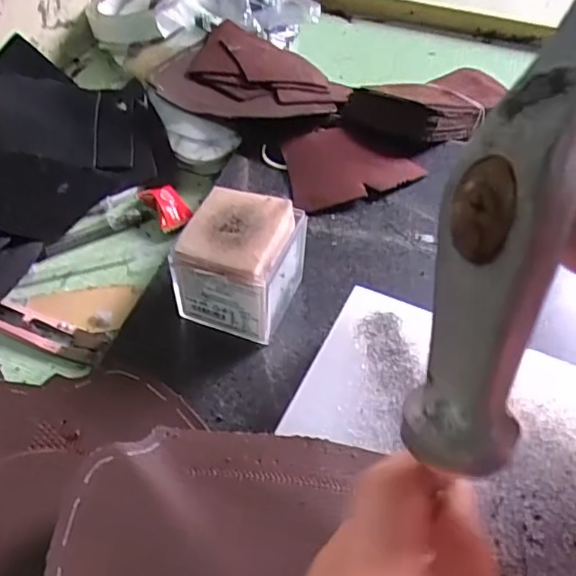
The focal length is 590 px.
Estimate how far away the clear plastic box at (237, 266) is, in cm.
31.9
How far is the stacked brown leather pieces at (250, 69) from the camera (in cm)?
48.0
